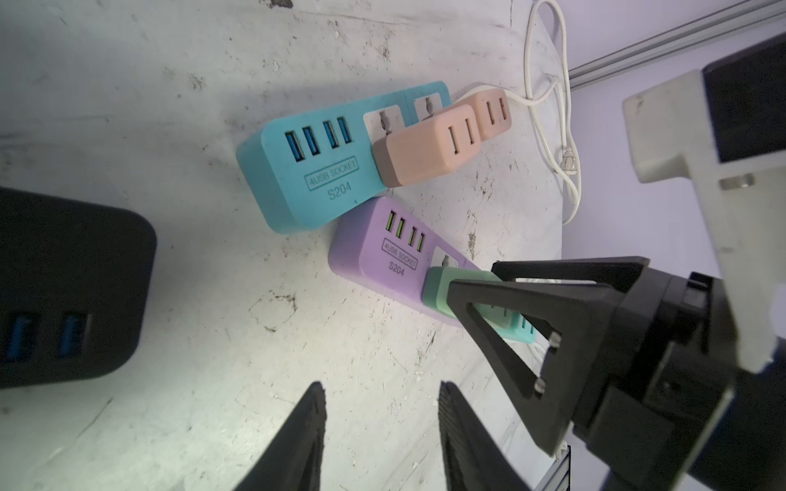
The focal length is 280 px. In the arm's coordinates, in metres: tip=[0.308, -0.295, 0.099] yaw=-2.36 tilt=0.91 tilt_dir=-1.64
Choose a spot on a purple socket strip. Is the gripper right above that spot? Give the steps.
Purple socket strip: pixel (373, 254)
Where the gripper would land: (280, 350)
Gap right in the picture ≈ 0.039 m
Gap up in the picture ≈ 0.050 m
Picture right, in the arm's axes = (cos(yaw), sin(yaw)) = (cos(-2.36), sin(-2.36)) = (-0.710, -0.704)
Picture up, in the arm's axes = (-sin(yaw), cos(yaw)) = (0.704, -0.710)
Move = gap right × picture right + gap up × picture up = 0.039 × (-0.710, -0.704) + 0.050 × (0.704, -0.710) = (0.008, -0.063) m
New position = tip + move = (0.308, -0.295) + (0.008, -0.063) = (0.316, -0.358) m
Length of the move = √(0.008² + (-0.063)²) = 0.064 m
Lined up (within 0.02 m)? 0.064 ≥ 0.02, so no
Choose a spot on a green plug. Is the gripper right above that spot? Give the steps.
Green plug: pixel (440, 284)
Where the gripper would land: (280, 350)
Gap right in the picture ≈ 0.088 m
Gap up in the picture ≈ 0.031 m
Picture right, in the arm's axes = (cos(yaw), sin(yaw)) = (cos(-2.36), sin(-2.36)) = (-0.710, -0.704)
Picture up, in the arm's axes = (-sin(yaw), cos(yaw)) = (0.704, -0.710)
Move = gap right × picture right + gap up × picture up = 0.088 × (-0.710, -0.704) + 0.031 × (0.704, -0.710) = (-0.041, -0.084) m
New position = tip + move = (0.308, -0.295) + (-0.041, -0.084) = (0.267, -0.379) m
Length of the move = √((-0.041)² + (-0.084)²) = 0.093 m
Lined up (within 0.02 m)? 0.093 ≥ 0.02, so no
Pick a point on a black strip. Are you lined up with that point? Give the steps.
Black strip: pixel (64, 288)
Where the gripper would land: (280, 350)
Gap right in the picture ≈ -0.077 m
Gap up in the picture ≈ 0.037 m
Picture right, in the arm's axes = (cos(yaw), sin(yaw)) = (cos(-2.36), sin(-2.36)) = (-0.710, -0.704)
Picture up, in the arm's axes = (-sin(yaw), cos(yaw)) = (0.704, -0.710)
Move = gap right × picture right + gap up × picture up = -0.077 × (-0.710, -0.704) + 0.037 × (0.704, -0.710) = (0.081, 0.028) m
New position = tip + move = (0.308, -0.295) + (0.081, 0.028) = (0.389, -0.267) m
Length of the move = √(0.081² + 0.028²) = 0.086 m
Lined up (within 0.02 m)? 0.086 ≥ 0.02, so no
